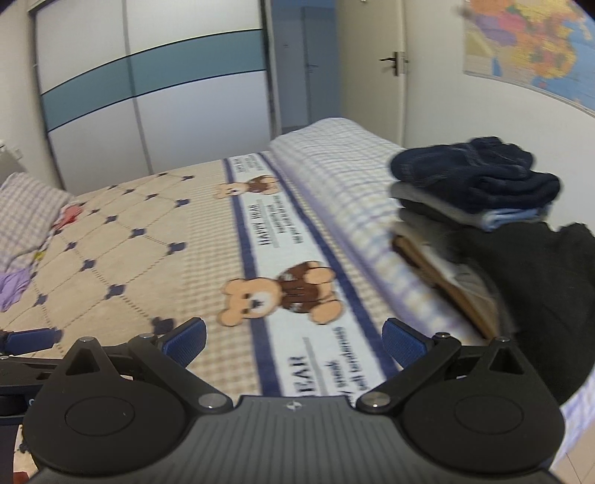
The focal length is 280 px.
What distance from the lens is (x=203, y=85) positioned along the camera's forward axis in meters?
1.407

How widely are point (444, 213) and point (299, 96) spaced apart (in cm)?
344.2

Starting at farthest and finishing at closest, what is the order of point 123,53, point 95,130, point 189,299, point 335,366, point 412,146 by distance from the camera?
point 412,146 > point 95,130 > point 123,53 > point 189,299 > point 335,366

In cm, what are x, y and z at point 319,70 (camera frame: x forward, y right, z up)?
(300.1, 33.0, 234.9)

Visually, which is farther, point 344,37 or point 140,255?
point 344,37

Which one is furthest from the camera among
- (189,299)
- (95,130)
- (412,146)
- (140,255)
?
(412,146)

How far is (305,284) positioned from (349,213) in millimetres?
211

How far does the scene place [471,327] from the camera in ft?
1.122

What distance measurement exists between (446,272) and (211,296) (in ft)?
1.413

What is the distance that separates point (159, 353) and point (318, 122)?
1521mm

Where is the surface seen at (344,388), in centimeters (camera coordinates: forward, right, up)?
(36.0, 7.3, -19.5)

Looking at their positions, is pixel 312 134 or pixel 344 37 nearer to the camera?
pixel 312 134

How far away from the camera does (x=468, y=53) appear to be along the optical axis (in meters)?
0.993

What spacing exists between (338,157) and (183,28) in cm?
131.8

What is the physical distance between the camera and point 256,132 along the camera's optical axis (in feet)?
5.492

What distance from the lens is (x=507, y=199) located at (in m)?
0.263

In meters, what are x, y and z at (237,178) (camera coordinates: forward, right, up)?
(1.046, -0.222, 0.289)

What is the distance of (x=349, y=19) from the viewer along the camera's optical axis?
168.1 centimetres

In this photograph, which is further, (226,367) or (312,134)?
(312,134)

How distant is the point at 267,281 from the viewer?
557 millimetres

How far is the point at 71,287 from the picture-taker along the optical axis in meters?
0.577

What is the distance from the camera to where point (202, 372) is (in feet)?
1.304

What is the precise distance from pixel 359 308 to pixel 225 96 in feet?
5.133
